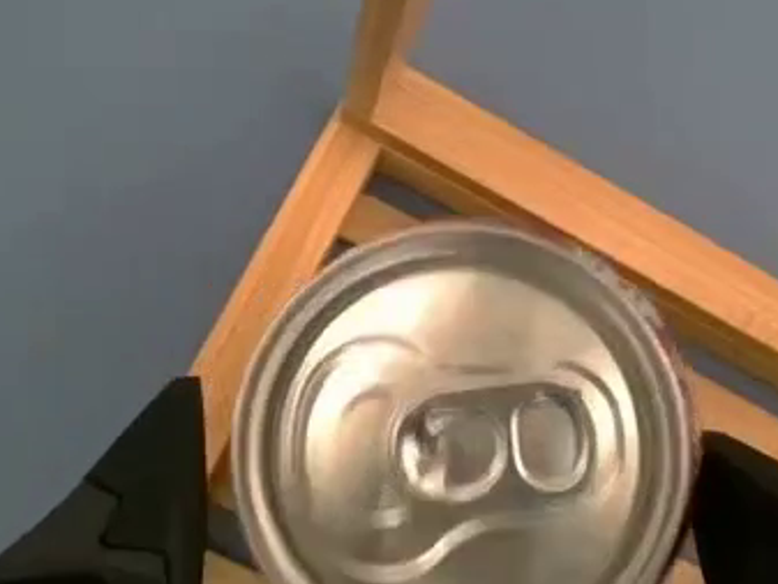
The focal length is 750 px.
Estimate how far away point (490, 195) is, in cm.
20.2
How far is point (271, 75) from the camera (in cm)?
21.6
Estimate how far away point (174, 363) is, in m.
0.20
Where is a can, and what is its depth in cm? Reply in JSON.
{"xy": [467, 418], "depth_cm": 8.5}
